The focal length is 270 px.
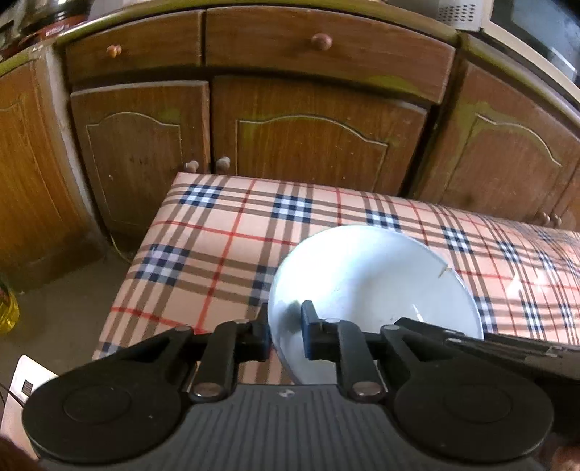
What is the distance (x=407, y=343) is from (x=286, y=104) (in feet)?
1.368

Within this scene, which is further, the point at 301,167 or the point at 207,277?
the point at 301,167

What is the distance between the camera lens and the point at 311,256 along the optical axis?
173 mm

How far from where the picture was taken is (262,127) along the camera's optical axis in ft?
1.441

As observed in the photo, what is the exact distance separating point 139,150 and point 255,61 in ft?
1.027

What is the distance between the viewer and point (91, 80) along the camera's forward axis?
0.371 meters

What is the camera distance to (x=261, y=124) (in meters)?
0.434

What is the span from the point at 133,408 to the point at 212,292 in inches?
6.34

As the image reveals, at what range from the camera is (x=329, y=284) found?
18.3 centimetres

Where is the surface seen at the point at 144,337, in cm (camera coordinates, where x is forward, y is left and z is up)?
(16.9, 10.5, -6.5)

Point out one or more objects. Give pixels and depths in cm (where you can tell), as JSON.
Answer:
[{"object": "plaid cloth", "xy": [218, 236], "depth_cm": 24.8}, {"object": "yellow bottle", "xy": [7, 308]}, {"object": "white bowl", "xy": [373, 286], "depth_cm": 18.6}]

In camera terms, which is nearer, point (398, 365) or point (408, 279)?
point (398, 365)

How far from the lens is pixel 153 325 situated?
6.97 inches

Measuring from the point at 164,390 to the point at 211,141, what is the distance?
48.9 cm

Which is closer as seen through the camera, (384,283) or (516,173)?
(384,283)

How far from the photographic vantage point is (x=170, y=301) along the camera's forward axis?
0.194 meters

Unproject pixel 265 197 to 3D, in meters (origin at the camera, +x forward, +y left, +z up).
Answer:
(0.295, 0.026, 0.055)

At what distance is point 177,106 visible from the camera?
409mm
